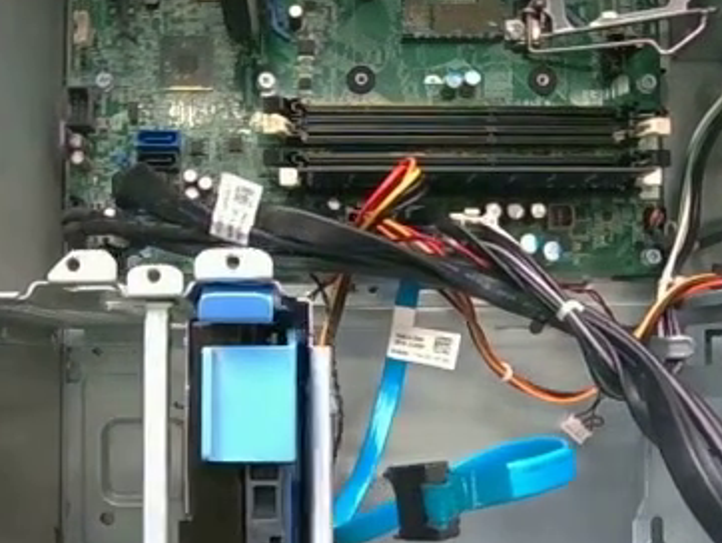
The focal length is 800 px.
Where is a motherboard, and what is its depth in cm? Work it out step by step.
Pixel: (304, 12)
Edge pixels: (68, 47), (663, 60)
Size in pixels = √((663 − 68)² + (60 − 47)²) = 595 px
Physical size ≈ 24.5 cm
Depth = focal length × physical size / size in pixels = 800 × 24.5 / 595 = 32.9 cm
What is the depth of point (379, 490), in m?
0.335
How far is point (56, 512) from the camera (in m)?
0.319
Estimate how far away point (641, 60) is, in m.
0.326
